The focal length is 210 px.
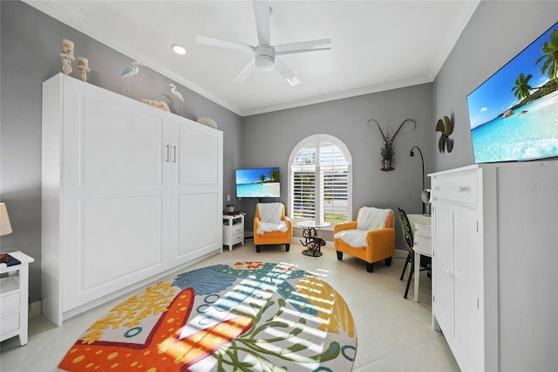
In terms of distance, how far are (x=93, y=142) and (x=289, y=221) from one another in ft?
9.50

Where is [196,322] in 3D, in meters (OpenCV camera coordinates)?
(-0.71, 1.18, 1.80)

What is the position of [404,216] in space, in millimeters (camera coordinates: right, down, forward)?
(1357, 326, 2256)

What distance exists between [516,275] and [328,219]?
124 inches

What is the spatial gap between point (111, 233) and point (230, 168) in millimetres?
2658

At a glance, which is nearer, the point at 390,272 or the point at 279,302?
the point at 279,302

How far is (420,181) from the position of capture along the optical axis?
10.9 feet

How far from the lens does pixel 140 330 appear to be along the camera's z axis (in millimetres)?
1696

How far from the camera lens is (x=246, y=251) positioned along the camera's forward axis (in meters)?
3.82

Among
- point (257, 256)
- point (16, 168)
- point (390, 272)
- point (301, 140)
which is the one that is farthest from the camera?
point (301, 140)

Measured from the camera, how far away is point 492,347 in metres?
0.90

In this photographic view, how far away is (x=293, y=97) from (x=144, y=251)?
3.51 m

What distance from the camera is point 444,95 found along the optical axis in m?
2.74

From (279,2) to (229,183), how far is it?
10.7ft

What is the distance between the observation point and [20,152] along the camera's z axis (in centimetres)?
181

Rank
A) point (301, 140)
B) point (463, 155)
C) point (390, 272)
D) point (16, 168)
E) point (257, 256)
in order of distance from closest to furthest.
point (16, 168)
point (463, 155)
point (390, 272)
point (257, 256)
point (301, 140)

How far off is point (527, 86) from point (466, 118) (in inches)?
41.1

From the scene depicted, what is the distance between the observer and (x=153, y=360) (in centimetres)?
141

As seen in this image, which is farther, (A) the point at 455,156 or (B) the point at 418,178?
(B) the point at 418,178

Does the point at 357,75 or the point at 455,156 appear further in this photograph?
the point at 357,75

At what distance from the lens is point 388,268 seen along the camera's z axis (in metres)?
3.00

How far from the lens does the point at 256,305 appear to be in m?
2.06

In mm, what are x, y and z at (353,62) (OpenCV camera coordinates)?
(1039, -1720, 2898)
